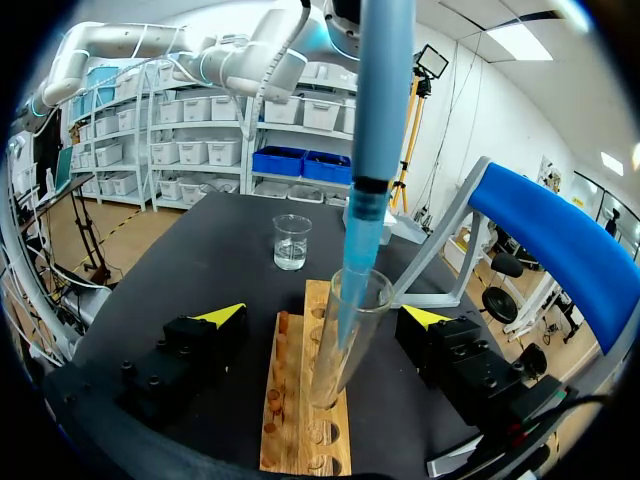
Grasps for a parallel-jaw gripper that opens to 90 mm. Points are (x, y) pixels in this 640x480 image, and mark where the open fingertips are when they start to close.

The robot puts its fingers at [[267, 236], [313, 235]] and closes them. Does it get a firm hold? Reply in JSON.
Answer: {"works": true}

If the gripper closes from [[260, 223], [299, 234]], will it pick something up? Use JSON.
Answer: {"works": false, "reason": "finger_hits_object"}

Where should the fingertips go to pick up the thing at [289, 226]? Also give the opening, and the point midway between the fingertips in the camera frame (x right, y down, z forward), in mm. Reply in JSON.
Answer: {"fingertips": [[266, 235], [315, 240]], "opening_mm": 87, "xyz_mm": [-59, 7, 367]}

